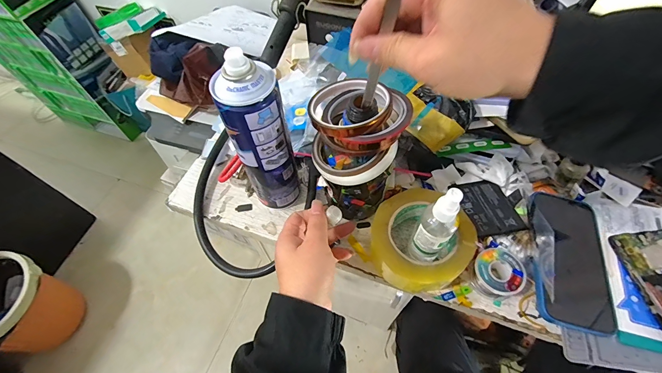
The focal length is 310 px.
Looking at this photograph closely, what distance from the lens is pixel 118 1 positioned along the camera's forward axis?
1110mm

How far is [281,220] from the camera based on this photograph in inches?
17.12

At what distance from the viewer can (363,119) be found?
0.301 m

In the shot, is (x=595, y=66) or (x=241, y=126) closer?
(x=595, y=66)

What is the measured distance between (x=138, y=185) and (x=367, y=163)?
1421 millimetres

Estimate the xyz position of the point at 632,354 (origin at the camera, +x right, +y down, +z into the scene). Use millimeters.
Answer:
(320, 177, 327)

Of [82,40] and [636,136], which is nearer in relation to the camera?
[636,136]

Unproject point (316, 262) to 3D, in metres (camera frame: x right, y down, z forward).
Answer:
(-0.014, 0.073, 0.294)

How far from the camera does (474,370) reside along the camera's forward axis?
569 mm

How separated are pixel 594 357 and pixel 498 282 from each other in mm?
121

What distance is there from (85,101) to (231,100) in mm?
1502

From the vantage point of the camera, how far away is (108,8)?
3.756 ft

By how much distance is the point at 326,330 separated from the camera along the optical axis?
0.894 ft

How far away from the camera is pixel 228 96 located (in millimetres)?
282

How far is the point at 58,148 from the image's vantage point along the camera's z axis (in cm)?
154.6

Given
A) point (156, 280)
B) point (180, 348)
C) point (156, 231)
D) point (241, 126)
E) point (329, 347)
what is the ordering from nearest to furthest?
1. point (329, 347)
2. point (241, 126)
3. point (180, 348)
4. point (156, 280)
5. point (156, 231)

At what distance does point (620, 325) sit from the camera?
1.107 ft

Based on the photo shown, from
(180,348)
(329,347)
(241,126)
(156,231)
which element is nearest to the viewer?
(329,347)

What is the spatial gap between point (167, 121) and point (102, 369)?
0.863m

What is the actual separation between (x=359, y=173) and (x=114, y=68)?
1468mm

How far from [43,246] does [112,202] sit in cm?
28.3

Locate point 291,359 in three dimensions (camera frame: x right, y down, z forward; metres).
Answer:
(-0.032, 0.138, 0.246)

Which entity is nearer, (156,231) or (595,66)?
(595,66)
